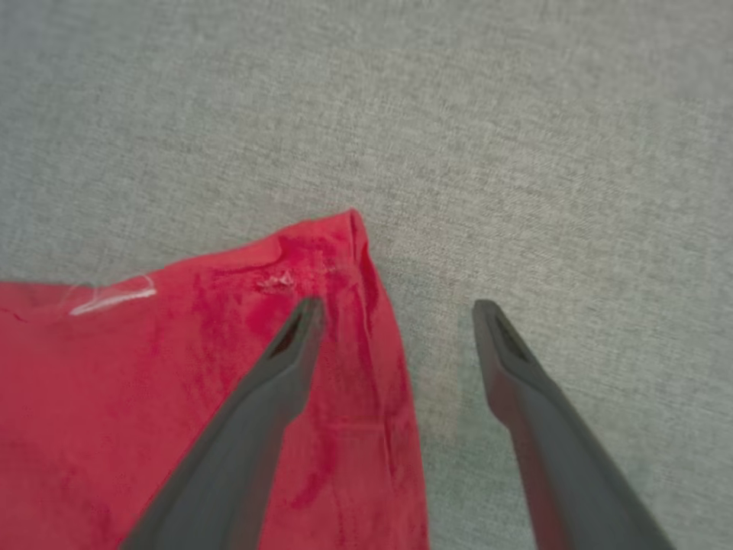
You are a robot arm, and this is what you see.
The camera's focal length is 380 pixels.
Find the distance between the spot at pixel (267, 47) and the camera.
[1] 253 mm
[2] 129 mm
[3] 66 mm
[4] 493 mm
-> 2
The spot at pixel (600, 147) to the spot at pixel (363, 314), how far?
[1] 95 mm
[2] 55 mm
-> 1
distance from the spot at pixel (590, 384) to the spot at pixel (732, 478)?
[1] 394 mm
[2] 109 mm
[3] 207 mm
[4] 57 mm
-> 4
Determine the distance from the spot at pixel (407, 253) to the spot at pixel (267, 47).
[1] 41 mm
[2] 19 mm
[3] 182 mm
[4] 86 mm
-> 4
Find the distance between the spot at pixel (363, 314) and the camera.
[1] 116 mm
[2] 56 mm
-> 1
